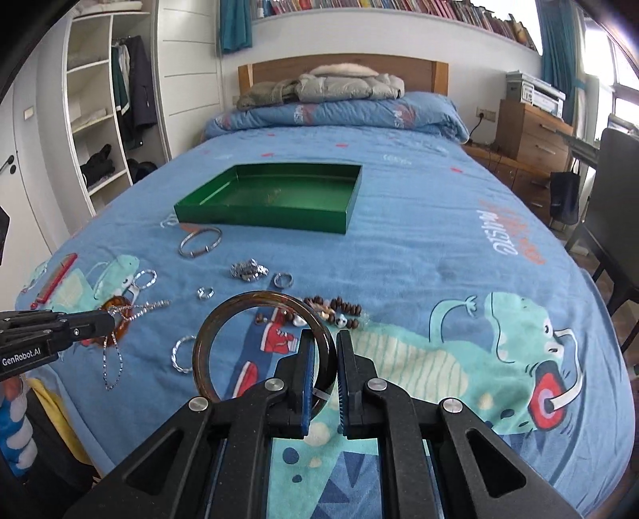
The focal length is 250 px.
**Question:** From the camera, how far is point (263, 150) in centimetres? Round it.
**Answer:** 75

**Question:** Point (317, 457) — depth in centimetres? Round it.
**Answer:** 14

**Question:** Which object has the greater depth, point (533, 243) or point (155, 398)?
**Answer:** point (533, 243)

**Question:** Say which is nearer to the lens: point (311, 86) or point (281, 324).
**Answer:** point (281, 324)

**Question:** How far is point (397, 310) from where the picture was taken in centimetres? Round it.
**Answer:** 23

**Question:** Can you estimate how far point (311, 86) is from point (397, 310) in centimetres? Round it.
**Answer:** 136

